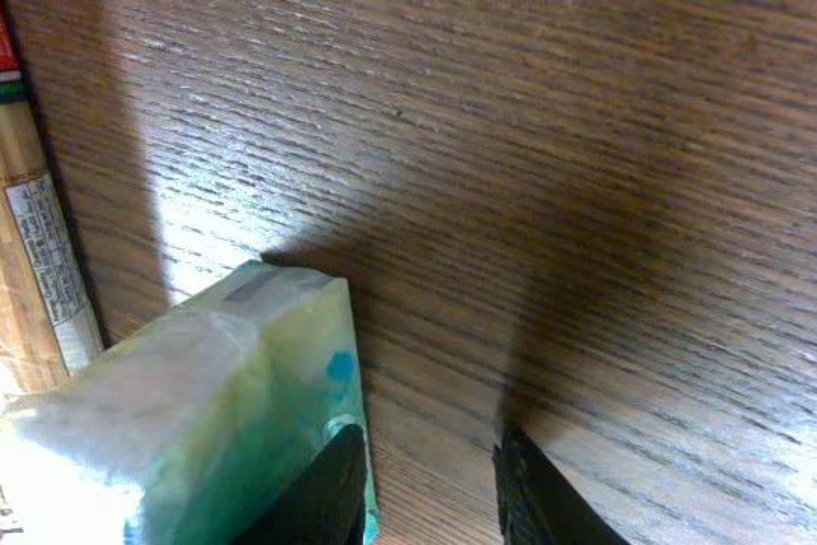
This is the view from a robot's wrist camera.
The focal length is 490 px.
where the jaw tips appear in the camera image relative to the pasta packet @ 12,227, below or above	below
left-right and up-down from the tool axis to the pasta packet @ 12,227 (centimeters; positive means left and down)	[8.8, -3.7]
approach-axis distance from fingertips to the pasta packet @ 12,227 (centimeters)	2.4
